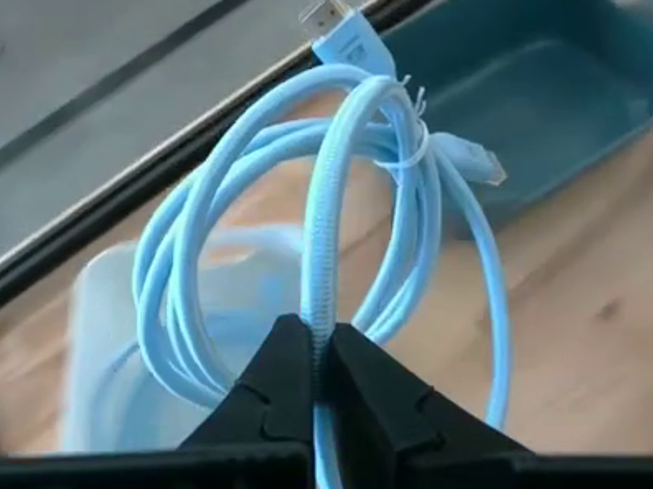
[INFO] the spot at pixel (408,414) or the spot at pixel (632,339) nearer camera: spot at pixel (408,414)
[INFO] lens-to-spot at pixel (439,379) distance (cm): 33.8
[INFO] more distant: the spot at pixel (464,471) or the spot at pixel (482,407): spot at pixel (482,407)
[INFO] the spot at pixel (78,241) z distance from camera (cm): 39.4
